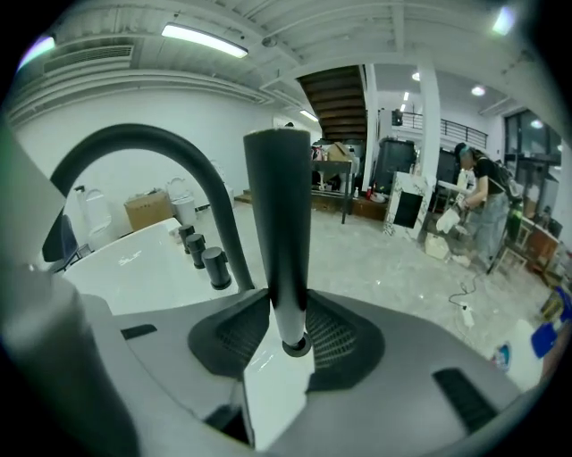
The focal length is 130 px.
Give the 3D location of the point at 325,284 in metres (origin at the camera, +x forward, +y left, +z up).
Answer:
(0.954, -0.277, -0.442)

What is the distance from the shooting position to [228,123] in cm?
239.8

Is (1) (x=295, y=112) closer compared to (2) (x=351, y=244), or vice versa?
(2) (x=351, y=244)

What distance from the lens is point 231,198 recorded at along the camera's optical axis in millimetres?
2495

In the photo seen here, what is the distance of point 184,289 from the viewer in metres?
0.259

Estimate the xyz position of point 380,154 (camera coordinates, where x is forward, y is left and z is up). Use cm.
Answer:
(180.3, -148.7, 116.5)

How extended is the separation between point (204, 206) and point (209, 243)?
151.5 centimetres

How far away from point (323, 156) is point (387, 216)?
1.321m

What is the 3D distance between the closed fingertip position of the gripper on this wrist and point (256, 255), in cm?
123.3

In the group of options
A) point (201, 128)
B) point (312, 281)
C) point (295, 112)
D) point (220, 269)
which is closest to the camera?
point (220, 269)

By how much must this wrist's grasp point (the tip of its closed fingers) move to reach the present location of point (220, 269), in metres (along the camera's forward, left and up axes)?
(0.136, 0.129, -0.032)

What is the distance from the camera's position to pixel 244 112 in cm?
258.2

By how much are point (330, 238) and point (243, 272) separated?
1437 mm

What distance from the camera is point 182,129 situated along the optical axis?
68.28 inches

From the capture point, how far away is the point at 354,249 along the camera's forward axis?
130.9cm

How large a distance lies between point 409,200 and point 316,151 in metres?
1.679

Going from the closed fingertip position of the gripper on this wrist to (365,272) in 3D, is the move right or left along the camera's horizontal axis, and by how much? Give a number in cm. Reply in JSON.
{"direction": "right", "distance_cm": 65.6}

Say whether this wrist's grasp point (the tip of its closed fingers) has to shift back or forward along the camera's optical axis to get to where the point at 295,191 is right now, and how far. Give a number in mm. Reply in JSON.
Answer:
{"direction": "back", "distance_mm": 46}

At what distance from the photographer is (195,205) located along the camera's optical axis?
236.8 cm

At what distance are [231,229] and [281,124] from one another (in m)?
4.808

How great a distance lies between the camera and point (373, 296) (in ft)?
2.649

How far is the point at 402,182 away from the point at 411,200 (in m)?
0.233

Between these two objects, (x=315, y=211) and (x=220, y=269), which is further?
(x=315, y=211)

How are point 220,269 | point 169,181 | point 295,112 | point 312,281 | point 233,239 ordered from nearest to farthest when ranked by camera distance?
1. point 233,239
2. point 220,269
3. point 312,281
4. point 169,181
5. point 295,112

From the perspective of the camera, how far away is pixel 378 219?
1.896 metres

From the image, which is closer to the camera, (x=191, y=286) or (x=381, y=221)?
(x=191, y=286)

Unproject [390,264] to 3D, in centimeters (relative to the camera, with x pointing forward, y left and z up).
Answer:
(105.9, -94.0, -36.1)
